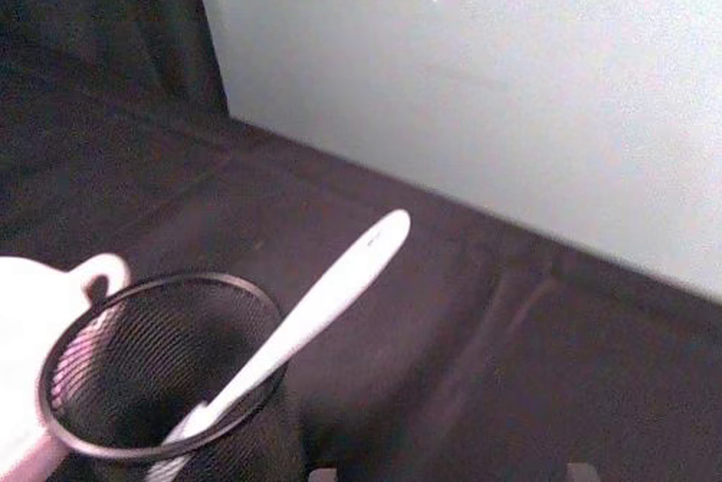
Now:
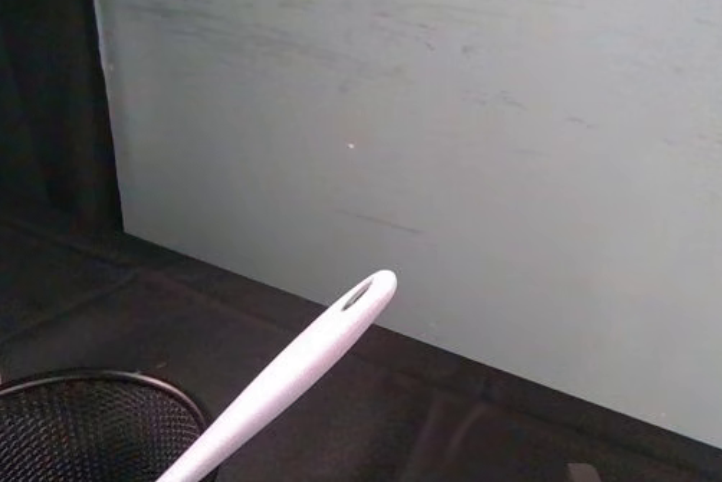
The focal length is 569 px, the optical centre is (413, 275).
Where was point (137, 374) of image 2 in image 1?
[227, 277]
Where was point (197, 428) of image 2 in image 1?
[275, 320]
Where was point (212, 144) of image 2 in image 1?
[296, 4]
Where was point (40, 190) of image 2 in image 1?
[147, 63]
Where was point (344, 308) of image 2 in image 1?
[369, 244]
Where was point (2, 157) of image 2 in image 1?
[109, 33]
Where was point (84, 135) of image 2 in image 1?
[176, 4]
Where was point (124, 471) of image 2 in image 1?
[228, 348]
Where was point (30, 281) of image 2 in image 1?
[146, 167]
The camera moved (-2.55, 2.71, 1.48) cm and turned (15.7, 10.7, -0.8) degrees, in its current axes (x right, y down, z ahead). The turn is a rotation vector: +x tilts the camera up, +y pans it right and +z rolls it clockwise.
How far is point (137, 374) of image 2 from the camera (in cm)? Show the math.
In image 1: (227, 277)
Lens distortion: small
Without the rotation = (227, 277) rotated by (-15.7, -10.7, 0.8) degrees = (88, 441)
Disparity in y = 441 - 374 = 67 px
Pixels from centre = 441 - 275 = 166 px
Depth = (focal length · move down - pixels from centre · move ahead) / disparity = (569 · 2.71 - 166 · 1.48) / 67 = (1541.99 - 245.68) / 67 = 1296.31 / 67 = 19.3 cm
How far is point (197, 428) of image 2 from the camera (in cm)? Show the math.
In image 1: (275, 320)
Lens distortion: small
Without the rotation = (275, 320) rotated by (-15.7, -10.7, 0.8) degrees = (140, 491)
Disparity in y = 491 - 428 = 63 px
Pixels from centre = 491 - 275 = 216 px
Depth = (focal length · move down - pixels from centre · move ahead) / disparity = (569 · 2.71 - 216 · 1.48) / 63 = (1541.99 - 319.68) / 63 = 1222.31 / 63 = 19.4 cm
